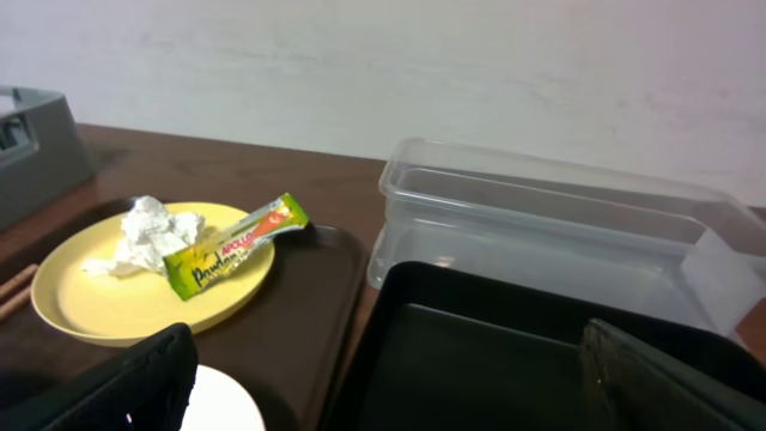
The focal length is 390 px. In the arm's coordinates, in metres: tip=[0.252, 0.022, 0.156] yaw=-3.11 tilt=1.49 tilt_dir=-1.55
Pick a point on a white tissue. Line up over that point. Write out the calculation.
White tissue: at (160, 232)
Where the gripper would land: below the image
Gap right in the image ≈ -0.188 m
Gap up in the image ≈ 0.225 m
Image right, in the arm's axes = (cos(yaw), sin(yaw)) = (cos(-3.11), sin(-3.11)) = (-1.000, -0.032)
Image up, in the arm's axes = (-sin(yaw), cos(yaw)) = (0.032, -1.000)
Move = gap right * image right + gap up * image up = -0.188 * (-1.000, -0.032) + 0.225 * (0.032, -1.000) = (0.195, -0.219) m
Target = tip + move = (0.252, 0.022) + (0.195, -0.219) = (0.447, -0.197) m
Length of the move = sqrt(0.195^2 + (-0.219)^2) = 0.293 m
Lined up before moving (within 0.02 m)? 0.293 >= 0.02, so no
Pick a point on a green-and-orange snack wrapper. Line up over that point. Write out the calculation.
Green-and-orange snack wrapper: at (198, 265)
Where the gripper would land: below the image
Gap right in the image ≈ -0.151 m
Gap up in the image ≈ 0.206 m
Image right, in the arm's axes = (cos(yaw), sin(yaw)) = (cos(-3.11), sin(-3.11)) = (-1.000, -0.032)
Image up, in the arm's axes = (-sin(yaw), cos(yaw)) = (0.032, -1.000)
Move = gap right * image right + gap up * image up = -0.151 * (-1.000, -0.032) + 0.206 * (0.032, -1.000) = (0.158, -0.201) m
Target = tip + move = (0.252, 0.022) + (0.158, -0.201) = (0.410, -0.179) m
Length of the move = sqrt(0.158^2 + (-0.201)^2) = 0.256 m
Lined up before moving (within 0.02 m)? 0.256 >= 0.02, so no
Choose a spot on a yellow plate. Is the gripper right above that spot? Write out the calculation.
Yellow plate: at (110, 310)
Where the gripper would land: below the image
Gap right in the image ≈ -0.205 m
Gap up in the image ≈ 0.163 m
Image right, in the arm's axes = (cos(yaw), sin(yaw)) = (cos(-3.11), sin(-3.11)) = (-1.000, -0.032)
Image up, in the arm's axes = (-sin(yaw), cos(yaw)) = (0.032, -1.000)
Move = gap right * image right + gap up * image up = -0.205 * (-1.000, -0.032) + 0.163 * (0.032, -1.000) = (0.210, -0.156) m
Target = tip + move = (0.252, 0.022) + (0.210, -0.156) = (0.462, -0.134) m
Length of the move = sqrt(0.210^2 + (-0.156)^2) = 0.262 m
Lined up (within 0.02 m)? 0.262 >= 0.02, so no
